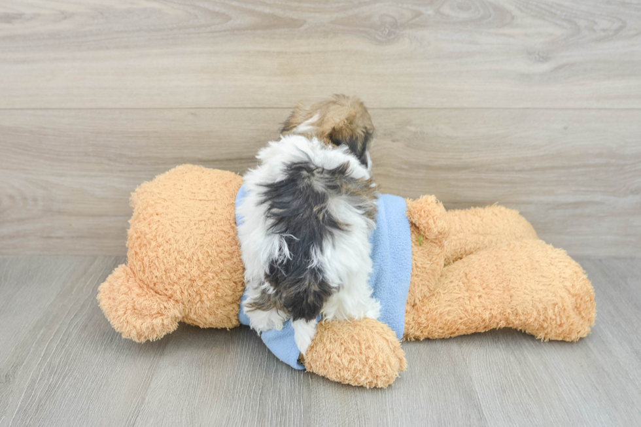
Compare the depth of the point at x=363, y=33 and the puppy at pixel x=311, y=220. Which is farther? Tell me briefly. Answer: Probably the point at x=363, y=33.
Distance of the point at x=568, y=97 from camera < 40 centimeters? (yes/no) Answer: No
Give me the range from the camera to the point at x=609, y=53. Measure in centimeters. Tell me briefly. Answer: Its depth is about 70.7 centimeters.
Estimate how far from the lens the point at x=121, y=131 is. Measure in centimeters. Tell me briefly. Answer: 74.5 centimeters.
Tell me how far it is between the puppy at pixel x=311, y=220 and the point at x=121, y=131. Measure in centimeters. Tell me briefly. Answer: Looks like 33.8 centimeters.
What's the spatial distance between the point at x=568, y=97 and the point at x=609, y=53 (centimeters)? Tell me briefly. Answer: About 6.8 centimeters apart.
